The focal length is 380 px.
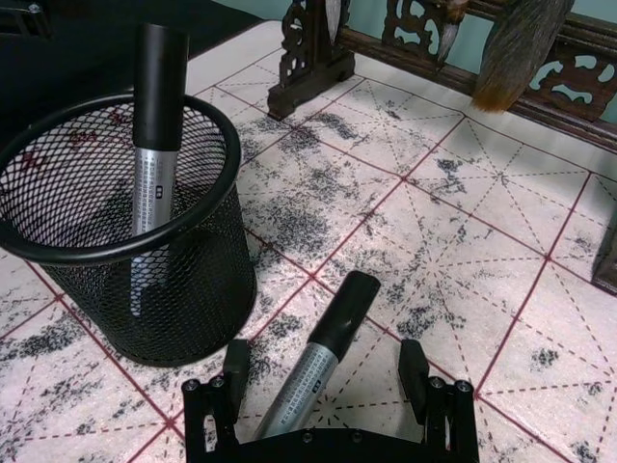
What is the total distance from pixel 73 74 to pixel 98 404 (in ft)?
1.038

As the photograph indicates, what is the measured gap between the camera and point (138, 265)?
0.405ft

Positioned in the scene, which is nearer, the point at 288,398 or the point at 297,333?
the point at 288,398

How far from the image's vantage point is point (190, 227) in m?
0.119

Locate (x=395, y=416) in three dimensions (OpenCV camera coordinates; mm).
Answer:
(40, 83, 170)

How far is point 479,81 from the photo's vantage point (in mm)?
211

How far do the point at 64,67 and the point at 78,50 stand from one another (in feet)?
0.109

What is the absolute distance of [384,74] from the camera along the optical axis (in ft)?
1.157

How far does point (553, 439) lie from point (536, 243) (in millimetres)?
111

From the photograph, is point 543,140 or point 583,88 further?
point 543,140

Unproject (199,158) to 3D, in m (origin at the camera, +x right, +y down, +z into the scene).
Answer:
(-0.051, -0.035, 0.180)

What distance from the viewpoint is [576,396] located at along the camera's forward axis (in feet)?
0.573

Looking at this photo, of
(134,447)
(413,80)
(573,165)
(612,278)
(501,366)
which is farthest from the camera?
(413,80)

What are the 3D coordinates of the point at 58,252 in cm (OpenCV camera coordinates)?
(-7.1, 0.6, 10.8)

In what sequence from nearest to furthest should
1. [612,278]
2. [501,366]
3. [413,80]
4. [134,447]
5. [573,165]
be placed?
[134,447], [501,366], [612,278], [573,165], [413,80]

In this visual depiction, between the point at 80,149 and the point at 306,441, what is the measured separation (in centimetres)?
15.4

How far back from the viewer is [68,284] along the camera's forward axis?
0.428ft

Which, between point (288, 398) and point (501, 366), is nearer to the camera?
point (288, 398)

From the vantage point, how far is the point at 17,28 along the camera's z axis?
0.643ft

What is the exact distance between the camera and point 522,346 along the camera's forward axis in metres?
0.190

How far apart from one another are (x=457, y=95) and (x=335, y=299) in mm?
238

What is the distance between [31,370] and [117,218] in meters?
0.087

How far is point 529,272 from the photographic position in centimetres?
21.7
